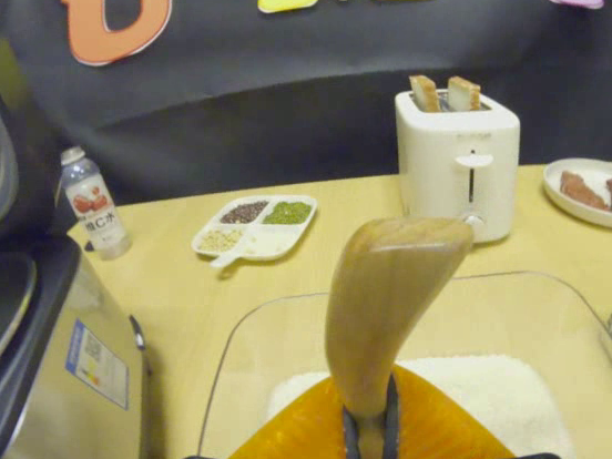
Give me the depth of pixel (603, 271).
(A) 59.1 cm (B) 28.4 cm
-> B
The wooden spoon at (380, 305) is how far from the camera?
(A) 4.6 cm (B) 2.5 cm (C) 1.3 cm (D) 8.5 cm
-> D
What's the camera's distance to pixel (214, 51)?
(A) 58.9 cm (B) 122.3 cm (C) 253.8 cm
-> A
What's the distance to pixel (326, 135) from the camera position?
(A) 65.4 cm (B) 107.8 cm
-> A
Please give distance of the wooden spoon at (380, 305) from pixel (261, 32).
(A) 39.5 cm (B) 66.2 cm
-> B
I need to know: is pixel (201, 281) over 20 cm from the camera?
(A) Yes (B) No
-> A
